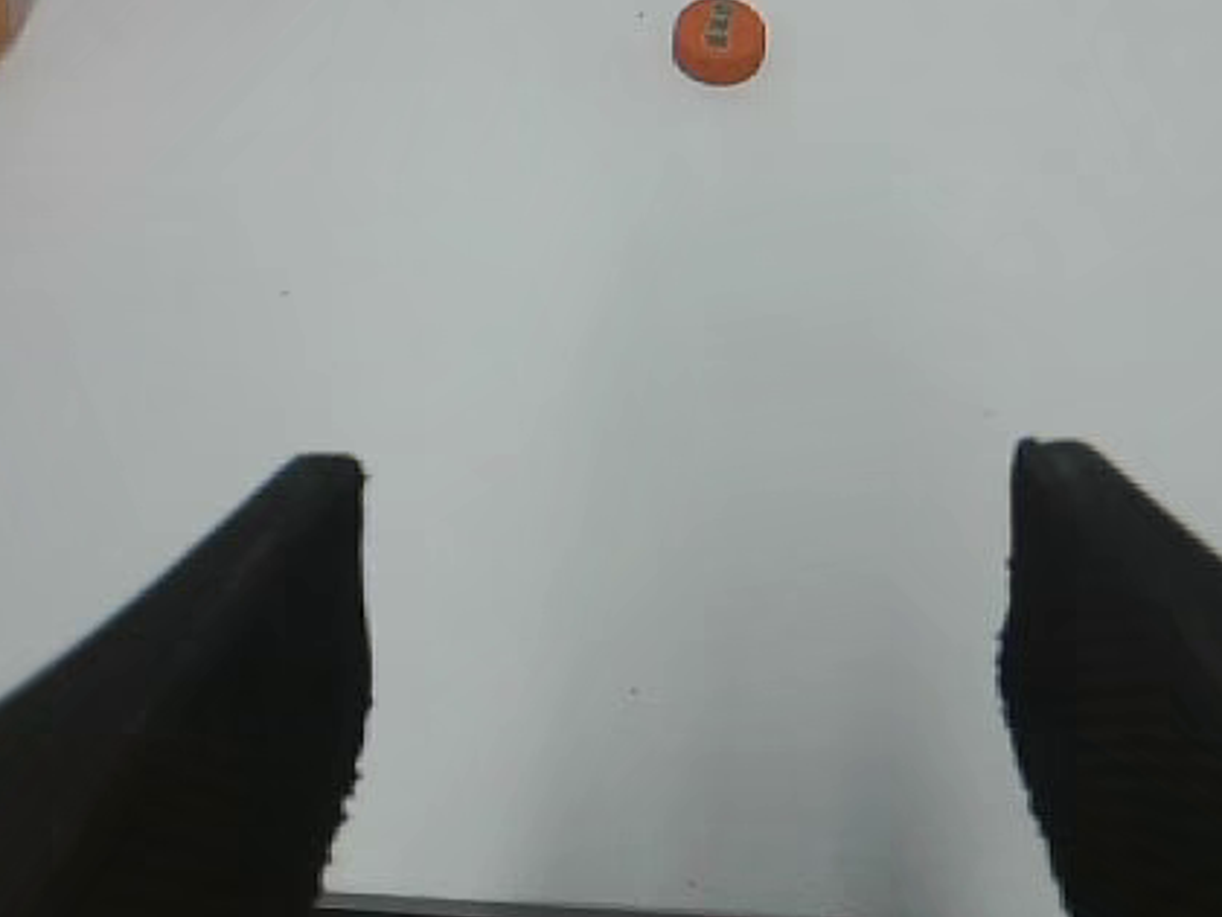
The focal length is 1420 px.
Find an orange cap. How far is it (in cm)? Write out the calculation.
Pixel: (720, 39)
Edge pixels: (676, 42), (763, 42)
Span in pixels = 763 − 676 = 87 px
Real span ≈ 2.8 cm
Distance from the camera = focal length × real span / span in pixels = 1420 × 2.8 / 87 = 45.7 cm
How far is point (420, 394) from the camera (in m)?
0.38
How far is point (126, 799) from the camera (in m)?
0.07
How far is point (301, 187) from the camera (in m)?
0.41
